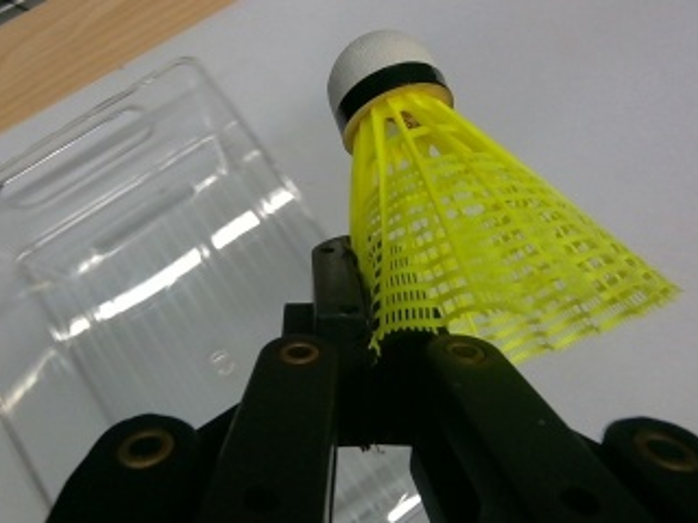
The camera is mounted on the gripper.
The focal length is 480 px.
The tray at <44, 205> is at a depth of 27.9 centimetres.
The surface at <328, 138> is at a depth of 29.8 centimetres.
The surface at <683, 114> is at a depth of 31.5 centimetres.
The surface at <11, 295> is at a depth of 26.8 centimetres.
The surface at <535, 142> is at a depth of 30.6 centimetres.
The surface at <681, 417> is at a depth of 28.1 centimetres.
